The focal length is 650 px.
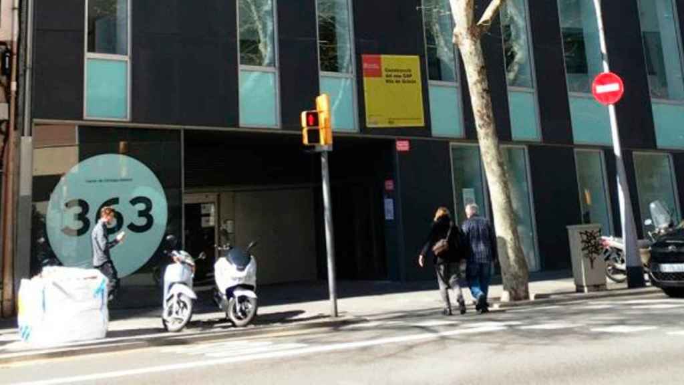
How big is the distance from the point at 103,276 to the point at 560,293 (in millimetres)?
8590

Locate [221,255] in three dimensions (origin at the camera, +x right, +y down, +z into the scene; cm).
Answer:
(-306, 160, 1642)

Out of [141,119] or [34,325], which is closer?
[34,325]

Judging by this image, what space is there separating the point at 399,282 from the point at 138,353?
8344 mm

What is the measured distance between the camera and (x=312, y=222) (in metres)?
18.1

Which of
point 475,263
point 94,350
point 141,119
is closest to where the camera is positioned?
point 94,350

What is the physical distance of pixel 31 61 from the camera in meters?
11.9

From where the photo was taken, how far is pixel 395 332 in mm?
8773

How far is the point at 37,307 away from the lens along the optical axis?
8.77 m

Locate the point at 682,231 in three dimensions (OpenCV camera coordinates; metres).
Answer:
(5.98, 0.69, 11.38)

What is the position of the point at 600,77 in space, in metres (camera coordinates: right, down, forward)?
(5.64, -2.52, 14.14)

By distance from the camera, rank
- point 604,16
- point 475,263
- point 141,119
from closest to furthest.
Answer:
point 475,263 → point 141,119 → point 604,16

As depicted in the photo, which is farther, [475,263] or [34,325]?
[475,263]

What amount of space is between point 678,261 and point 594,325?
11.1ft

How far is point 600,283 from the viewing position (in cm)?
1302

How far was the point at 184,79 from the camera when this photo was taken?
1324 centimetres

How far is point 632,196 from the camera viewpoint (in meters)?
19.4

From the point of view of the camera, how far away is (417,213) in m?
15.8

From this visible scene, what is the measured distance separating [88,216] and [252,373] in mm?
7252

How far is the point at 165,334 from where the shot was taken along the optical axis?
9.28 meters

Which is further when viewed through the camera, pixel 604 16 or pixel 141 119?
pixel 604 16

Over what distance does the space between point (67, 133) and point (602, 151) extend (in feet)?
47.6

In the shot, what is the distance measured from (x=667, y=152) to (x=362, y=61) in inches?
437
